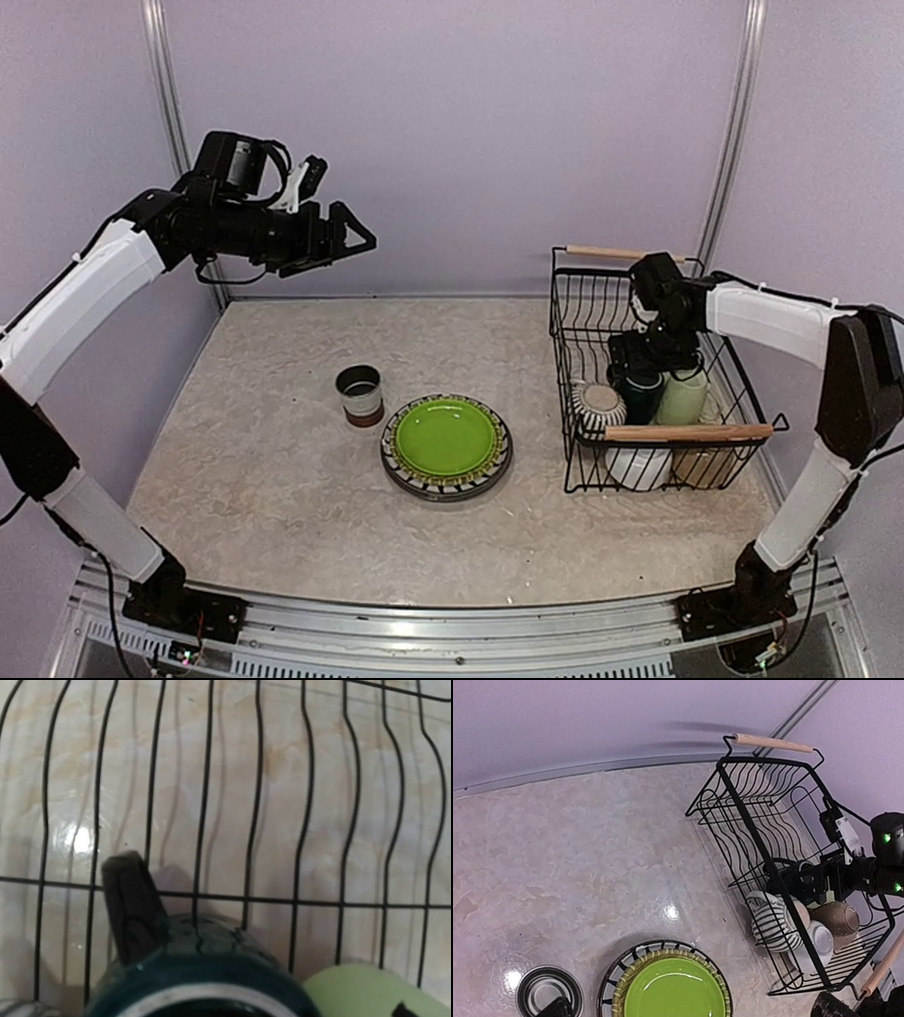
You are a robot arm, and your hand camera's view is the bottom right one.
Query: Estimate the distance from the camera to the brown mug @ x=836, y=917.
A. 31 cm
B. 56 cm
Result: B
Query: the point at x=702, y=747 vs the point at x=592, y=871, which is further away
A. the point at x=702, y=747
B. the point at x=592, y=871
Result: A
Query: The point at x=839, y=712 is how far from the camera?
A. 38 cm
B. 67 cm
Result: B
Query: If you stretched a string from the point at x=839, y=712 straight to the point at x=592, y=871, how long would it be?
A. 72 cm
B. 147 cm
C. 35 cm
Result: A
